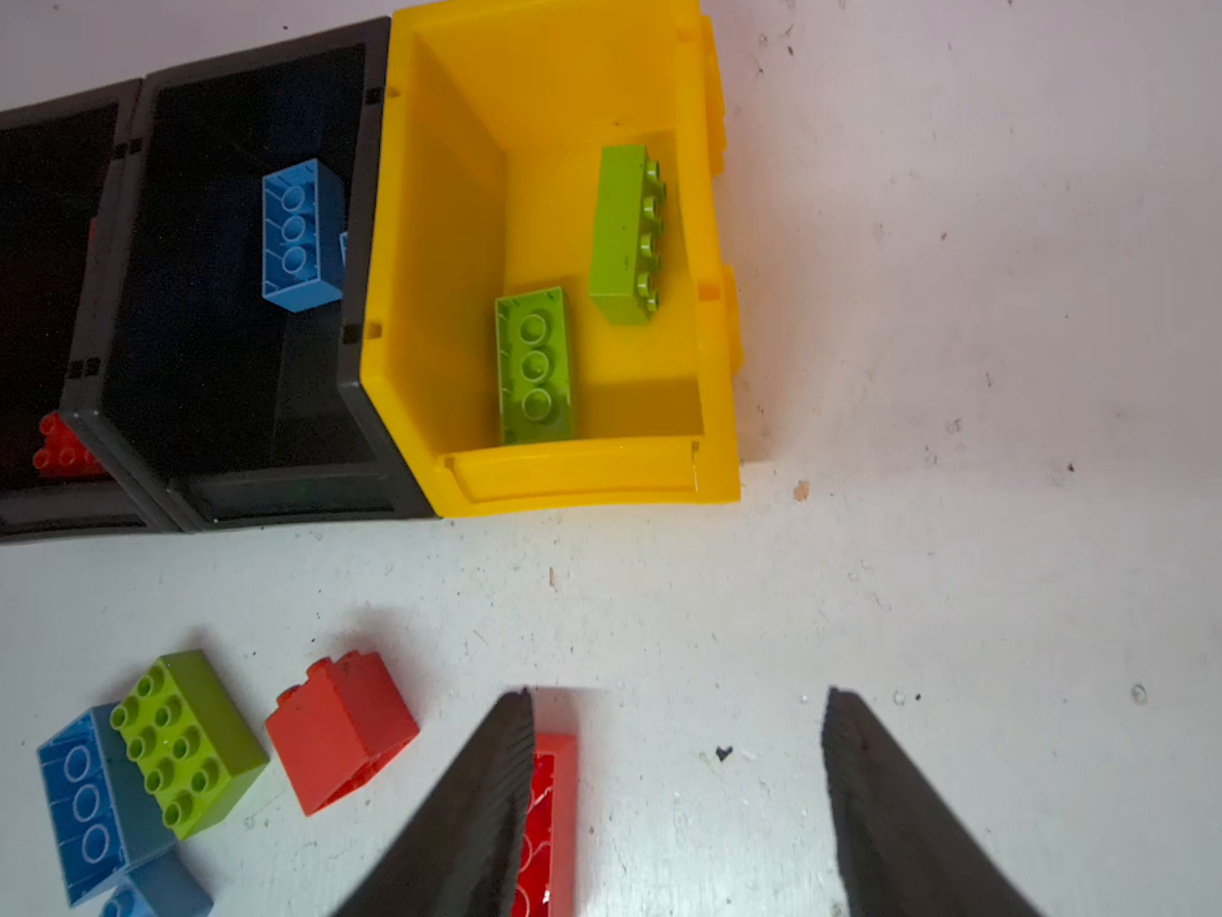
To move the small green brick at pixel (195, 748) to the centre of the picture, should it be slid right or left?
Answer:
right
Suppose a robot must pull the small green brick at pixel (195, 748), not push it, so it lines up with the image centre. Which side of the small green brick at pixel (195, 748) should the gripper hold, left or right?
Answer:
right
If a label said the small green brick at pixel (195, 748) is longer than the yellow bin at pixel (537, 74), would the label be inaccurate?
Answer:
yes
